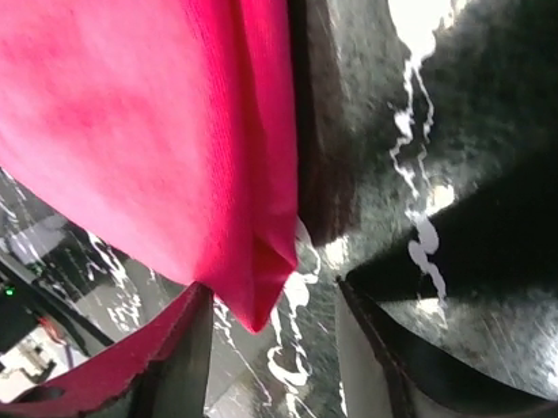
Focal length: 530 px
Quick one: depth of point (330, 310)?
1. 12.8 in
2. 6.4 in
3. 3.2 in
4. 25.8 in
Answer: 2.
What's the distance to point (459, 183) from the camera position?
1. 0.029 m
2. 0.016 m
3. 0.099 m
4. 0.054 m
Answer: 3.
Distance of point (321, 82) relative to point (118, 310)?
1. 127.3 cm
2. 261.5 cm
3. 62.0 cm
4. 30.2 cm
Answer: 4.
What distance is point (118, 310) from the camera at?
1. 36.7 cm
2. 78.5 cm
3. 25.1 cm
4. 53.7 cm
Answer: 1.
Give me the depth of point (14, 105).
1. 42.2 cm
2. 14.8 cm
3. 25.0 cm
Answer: 2.
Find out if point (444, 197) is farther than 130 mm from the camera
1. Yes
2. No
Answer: 2.
